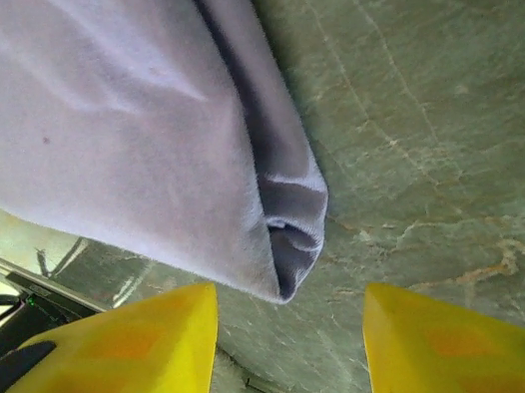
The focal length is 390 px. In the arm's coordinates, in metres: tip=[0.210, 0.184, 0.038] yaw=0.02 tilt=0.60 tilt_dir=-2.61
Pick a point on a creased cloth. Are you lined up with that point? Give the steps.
Creased cloth: at (133, 125)
Going straight down, the gripper lands at: (323, 249)
Offset right in the picture ≈ -0.052 m
Offset up in the picture ≈ 0.027 m
Picture right, in the arm's axes = (cos(yaw), sin(yaw)) = (cos(0.02), sin(0.02)) = (1.000, 0.020)
Picture up, in the arm's axes = (-sin(yaw), cos(yaw)) = (-0.020, 1.000)
Move = offset right × picture right + offset up × picture up = -0.052 × (1.000, 0.020) + 0.027 × (-0.020, 1.000) = (-0.053, 0.026) m
New position = tip + move = (0.210, 0.184) + (-0.053, 0.026) = (0.157, 0.210) m
Length of the move = √((-0.053)² + 0.026²) = 0.059 m
Lined up (within 0.02 m)? 0.059 ≥ 0.02, so no
